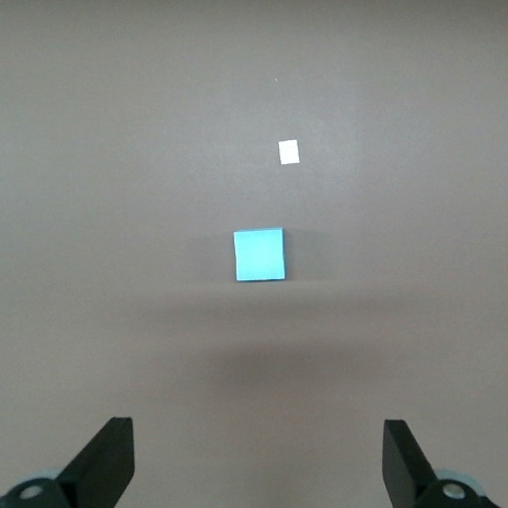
> Forward distance along the tool axis, fingertips to the blue block? Measure in inches. Use a full sentence.
Along the gripper's pointing direction, the blue block lies ahead of the fingertips by 14.9 inches.
> Check: the blue block lies to the left of the end effector? (Y/N)
Y
> Self-check: in my camera frame, up or down to aim at the blue block? Use a full sentence.
To point straight at the blue block, the robot's hand shifts in its camera picture up.
